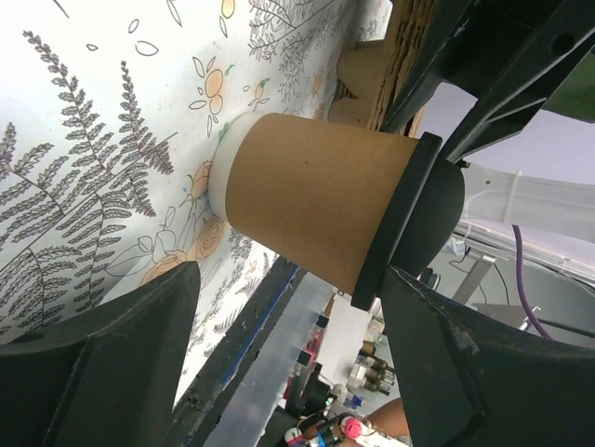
**If you measured from the camera, how much farther would the spot at pixel (298, 163) be than the spot at pixel (48, 323) in cm? Digits only.**
3.7

**Looking at this photo, what's the depth of the spot at pixel (19, 216) in cm? Digits only.**
9.6

**Between the spot at pixel (354, 24) and the spot at pixel (153, 164), which is at greater depth?**
spot at pixel (354, 24)

**How far are the spot at pixel (76, 160) and the spot at pixel (153, 164) from each other in cm? Digits only.**
3.3

**The spot at pixel (76, 160) is it farther from camera than the spot at pixel (473, 132)? Write 1 for yes and 0 for no.**
0

**How far from the spot at pixel (298, 163) is the spot at pixel (354, 24) in cm? Digits only.**
20.2

